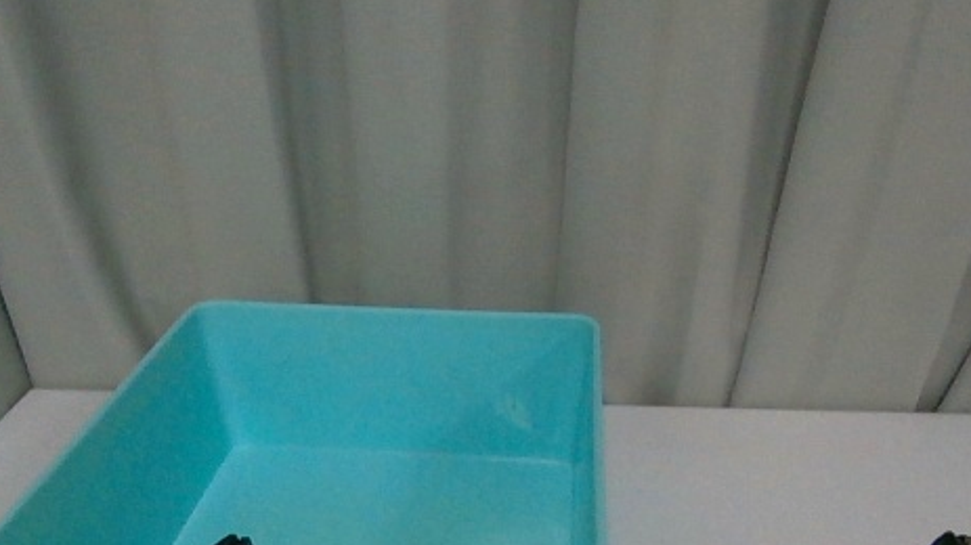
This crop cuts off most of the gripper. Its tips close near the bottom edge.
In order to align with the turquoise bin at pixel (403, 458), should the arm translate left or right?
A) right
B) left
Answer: B) left
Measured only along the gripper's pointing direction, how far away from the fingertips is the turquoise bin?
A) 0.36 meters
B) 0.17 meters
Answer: A) 0.36 meters
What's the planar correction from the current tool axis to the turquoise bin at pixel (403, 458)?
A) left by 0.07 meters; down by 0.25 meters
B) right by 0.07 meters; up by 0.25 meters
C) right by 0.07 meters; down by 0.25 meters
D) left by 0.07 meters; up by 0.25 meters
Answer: A) left by 0.07 meters; down by 0.25 meters
